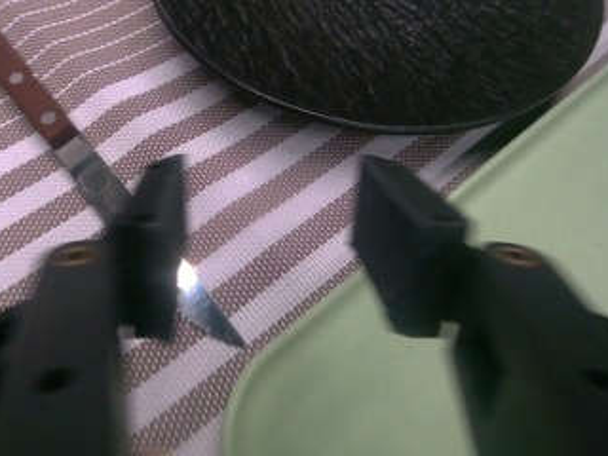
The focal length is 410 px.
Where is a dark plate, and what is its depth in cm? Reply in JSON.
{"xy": [394, 57], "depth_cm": 17.8}
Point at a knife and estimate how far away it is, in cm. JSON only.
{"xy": [69, 151], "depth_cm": 17.0}
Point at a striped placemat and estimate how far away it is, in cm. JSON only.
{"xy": [289, 228], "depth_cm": 15.7}
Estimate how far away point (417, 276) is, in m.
0.082
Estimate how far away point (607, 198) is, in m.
0.159
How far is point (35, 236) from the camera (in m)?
0.155
